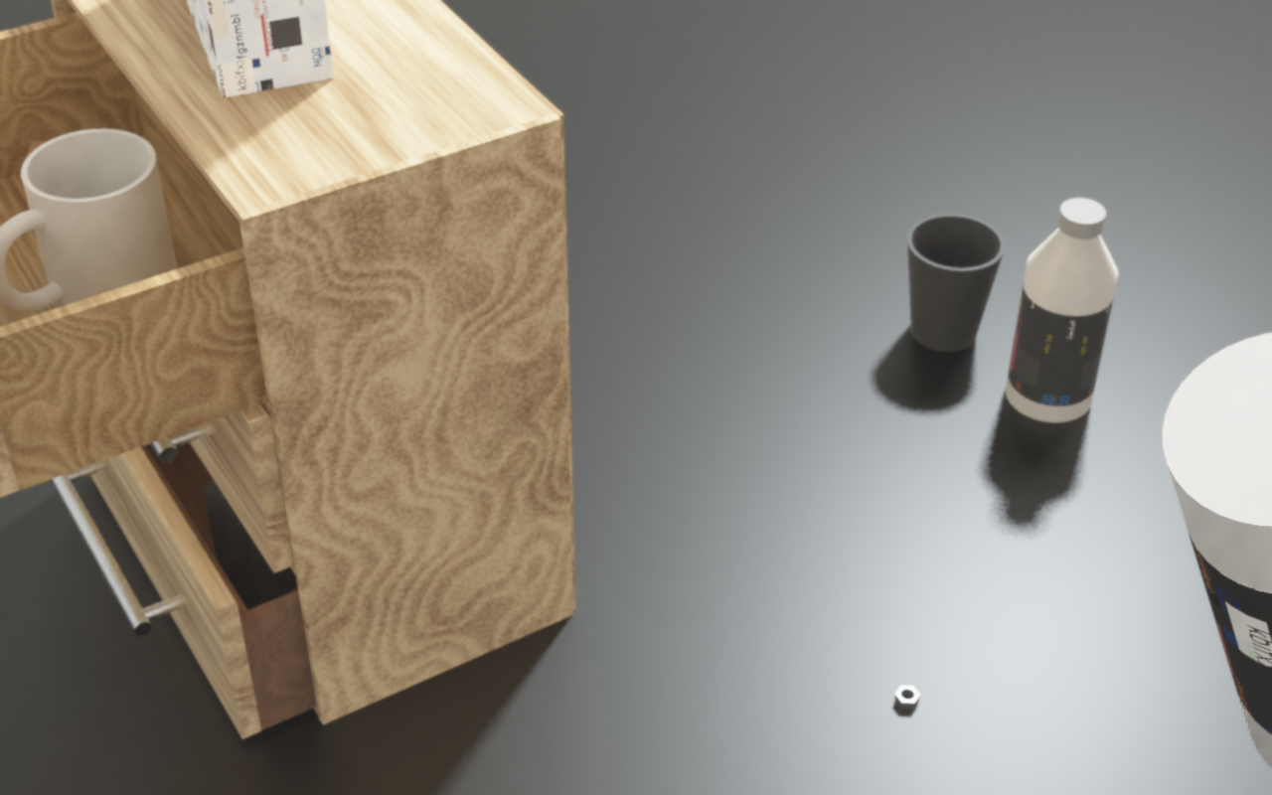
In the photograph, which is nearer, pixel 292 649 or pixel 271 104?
pixel 271 104

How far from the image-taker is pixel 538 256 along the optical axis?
1031mm

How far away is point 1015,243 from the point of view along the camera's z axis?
153.6cm

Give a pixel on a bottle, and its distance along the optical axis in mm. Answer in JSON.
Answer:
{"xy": [1062, 318], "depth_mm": 1310}

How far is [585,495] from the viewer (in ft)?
4.30

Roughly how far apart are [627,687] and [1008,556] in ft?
0.91

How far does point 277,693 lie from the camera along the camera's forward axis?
1135 millimetres

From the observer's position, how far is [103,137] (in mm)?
1039

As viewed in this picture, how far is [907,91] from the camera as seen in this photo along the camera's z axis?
67.43 inches

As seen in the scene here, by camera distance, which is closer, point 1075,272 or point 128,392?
point 128,392

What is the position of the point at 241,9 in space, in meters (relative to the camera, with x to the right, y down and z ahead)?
(-0.200, -0.197, 0.970)

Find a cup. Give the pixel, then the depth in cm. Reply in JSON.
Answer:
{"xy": [951, 290], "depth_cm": 138.4}

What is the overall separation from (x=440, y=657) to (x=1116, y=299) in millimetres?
625

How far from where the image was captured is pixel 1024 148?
164.3cm

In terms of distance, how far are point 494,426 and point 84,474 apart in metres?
0.31

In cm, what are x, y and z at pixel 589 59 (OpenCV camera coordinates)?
(-4.3, -31.1, 175.4)

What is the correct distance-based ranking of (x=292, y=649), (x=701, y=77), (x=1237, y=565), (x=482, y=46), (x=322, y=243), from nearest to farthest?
(x=1237, y=565) → (x=322, y=243) → (x=482, y=46) → (x=292, y=649) → (x=701, y=77)

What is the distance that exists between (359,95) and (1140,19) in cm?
104.5

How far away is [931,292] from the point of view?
1393 millimetres
